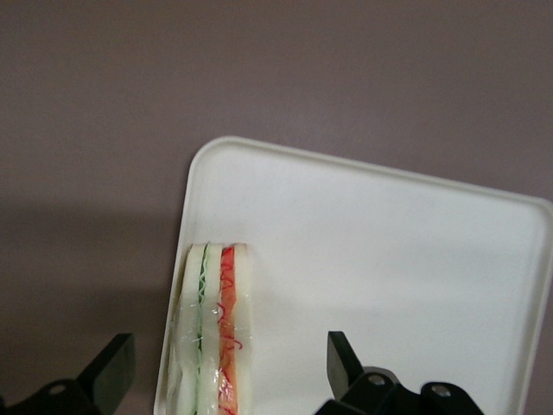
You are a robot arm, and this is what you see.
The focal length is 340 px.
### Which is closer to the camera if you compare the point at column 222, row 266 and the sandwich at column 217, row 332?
The sandwich at column 217, row 332.

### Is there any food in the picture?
Yes, there is a sandwich in the picture.

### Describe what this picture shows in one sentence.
A sandwich in clear wrapping lies at the left side of a white tray on a brownish surface, with black gripper parts showing along the bottom edge.

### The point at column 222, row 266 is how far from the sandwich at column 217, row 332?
0.054 m.

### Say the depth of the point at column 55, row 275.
0.260 m.

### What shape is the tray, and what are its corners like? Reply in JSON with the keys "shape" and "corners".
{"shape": "rectangular", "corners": "rounded"}

